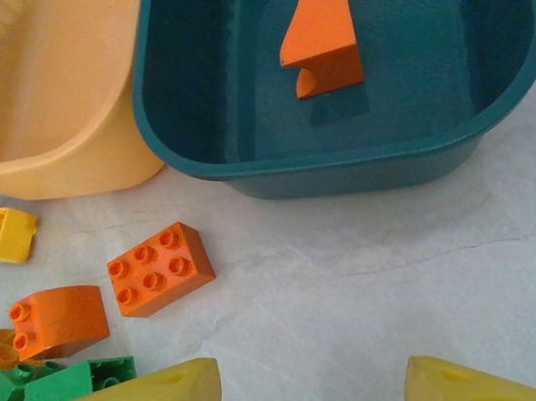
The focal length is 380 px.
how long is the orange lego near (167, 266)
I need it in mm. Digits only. 49
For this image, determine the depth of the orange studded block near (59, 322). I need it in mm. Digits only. 198
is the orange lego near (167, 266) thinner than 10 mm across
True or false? False
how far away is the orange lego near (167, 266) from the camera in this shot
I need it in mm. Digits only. 190
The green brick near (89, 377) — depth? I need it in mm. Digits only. 176
